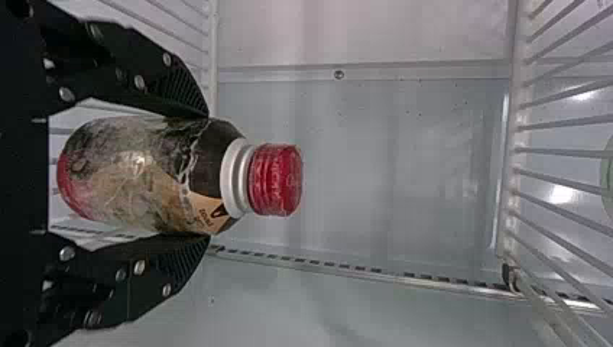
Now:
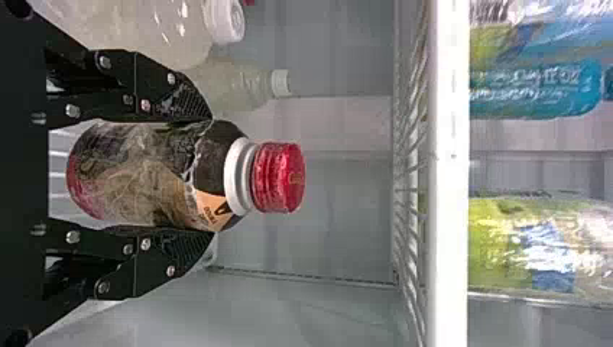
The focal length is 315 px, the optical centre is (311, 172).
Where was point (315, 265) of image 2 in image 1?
[366, 246]
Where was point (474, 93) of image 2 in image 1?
out of view
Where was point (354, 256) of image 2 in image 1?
[430, 235]
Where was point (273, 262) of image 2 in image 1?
[301, 239]
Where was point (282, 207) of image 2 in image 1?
moved
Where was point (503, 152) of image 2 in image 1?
out of view
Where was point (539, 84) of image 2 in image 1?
out of view
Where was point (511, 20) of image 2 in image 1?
out of view
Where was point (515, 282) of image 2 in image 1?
out of view
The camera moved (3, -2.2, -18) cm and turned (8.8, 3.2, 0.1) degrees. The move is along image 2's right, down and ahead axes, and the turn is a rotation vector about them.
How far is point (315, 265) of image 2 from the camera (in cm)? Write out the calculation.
Same point in image 1: (366, 246)
Lens distortion: small
Corrected for the turn = (366, 246) rotated by (-8.8, -3.2, -0.1) degrees = (350, 298)
Disparity in x = 350 − 315 = 35 px
Pixels from centre = 350 − 311 = 39 px
Depth = (focal length × move right − pixels from centre × move ahead) ÷ disparity = (315 × 3 − 39 × (-18)) ÷ 35 = (945 − (-702)) ÷ 35 = 1647 ÷ 35 = 47.1 cm
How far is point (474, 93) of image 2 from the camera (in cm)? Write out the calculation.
Same point in image 1: out of view, so can't triangulate
Estimated depth ≈ 29.2 cm
